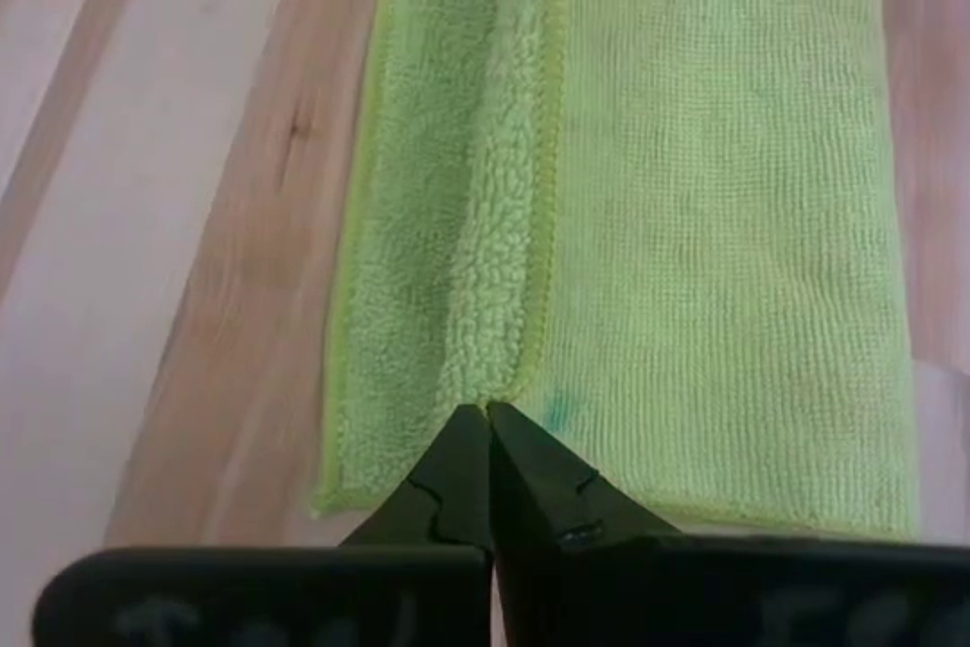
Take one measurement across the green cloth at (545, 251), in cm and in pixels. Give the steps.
Actual span ≈ 14.8 cm
Endpoints: (342, 241), (898, 269)
Span in the image = √((898 - 342)² + (269 - 241)²) = 557 px
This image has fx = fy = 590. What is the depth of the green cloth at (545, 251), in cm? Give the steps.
Distance = focal length · actual span / span in the image = 590 · 14.8 / 557 = 15.7 cm
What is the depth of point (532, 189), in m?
0.143
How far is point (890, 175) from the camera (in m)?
0.163
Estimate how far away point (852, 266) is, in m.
0.153
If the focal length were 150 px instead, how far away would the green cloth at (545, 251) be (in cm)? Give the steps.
Distance = focal length · actual span / span in the image = 150 · 14.8 / 557 = 4.0 cm
